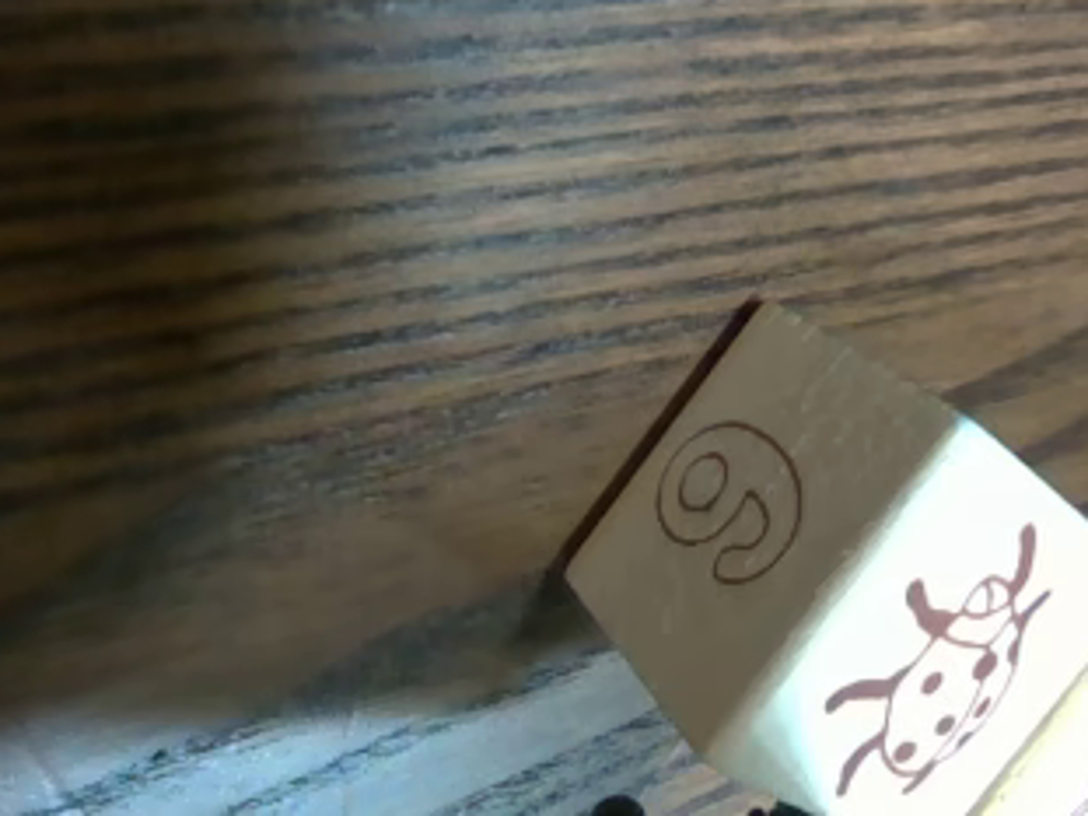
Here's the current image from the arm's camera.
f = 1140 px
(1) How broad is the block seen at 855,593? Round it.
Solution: 4 cm
